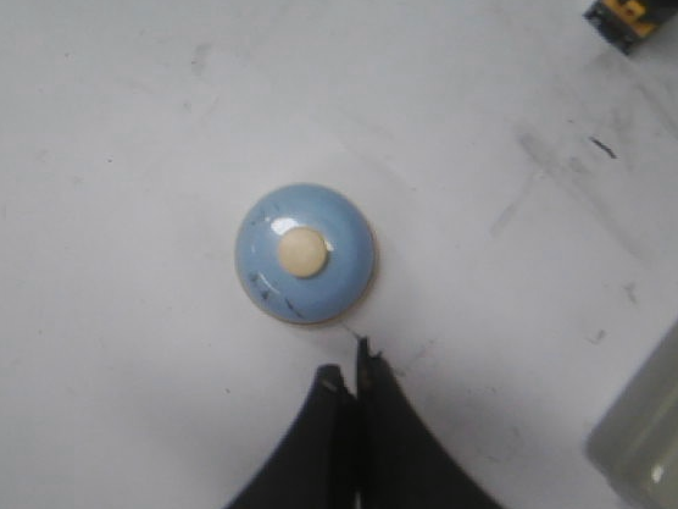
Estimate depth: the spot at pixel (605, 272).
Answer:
10.9 inches from the camera.
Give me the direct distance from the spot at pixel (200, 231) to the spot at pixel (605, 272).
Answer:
Around 7.3 inches.
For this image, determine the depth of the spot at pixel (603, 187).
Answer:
Estimated at 10.9 inches.
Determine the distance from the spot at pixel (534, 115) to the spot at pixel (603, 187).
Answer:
approx 1.8 inches
